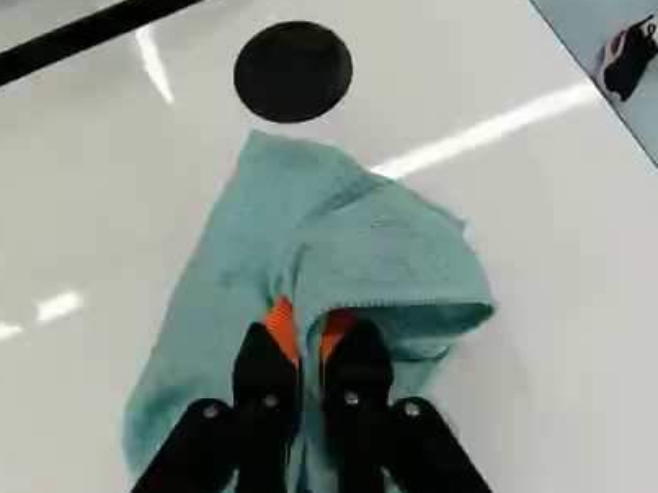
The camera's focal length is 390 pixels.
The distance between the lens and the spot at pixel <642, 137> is 115 cm.
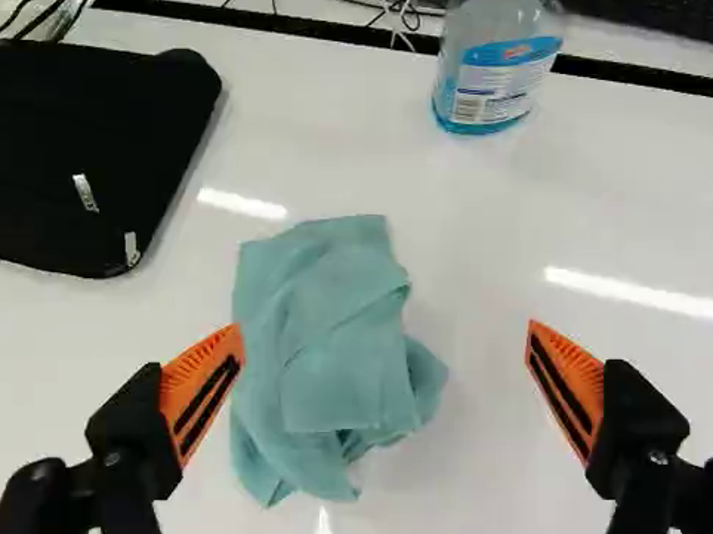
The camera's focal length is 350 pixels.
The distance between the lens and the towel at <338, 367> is 26 cm.
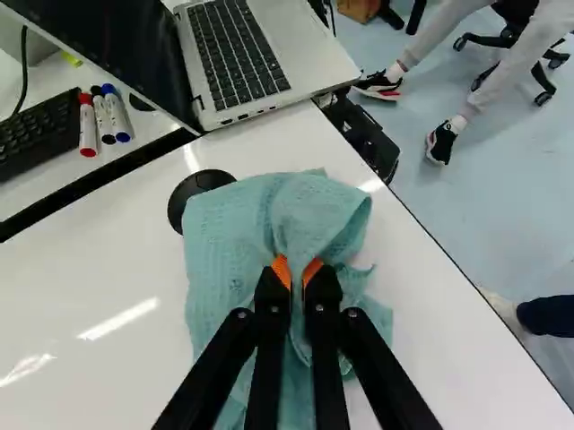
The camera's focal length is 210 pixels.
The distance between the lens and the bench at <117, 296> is 22 cm.
